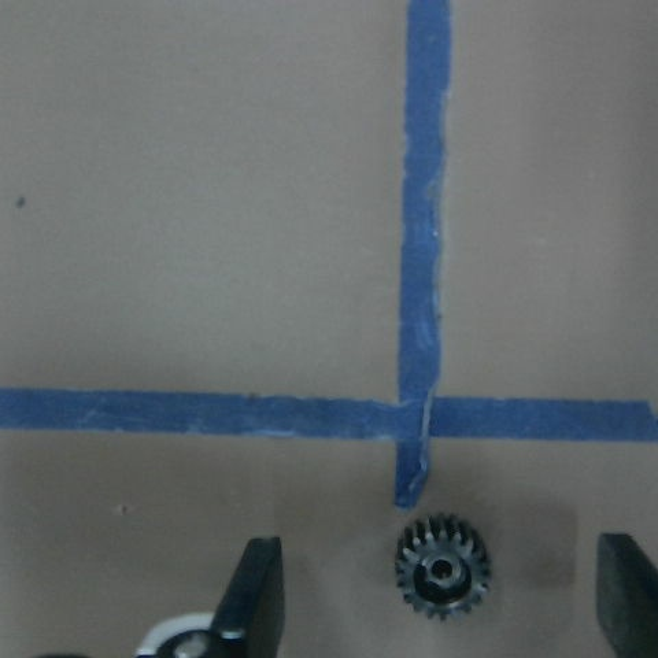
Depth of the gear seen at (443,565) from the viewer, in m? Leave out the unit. 0.164
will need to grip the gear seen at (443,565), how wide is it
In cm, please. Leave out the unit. 2.4
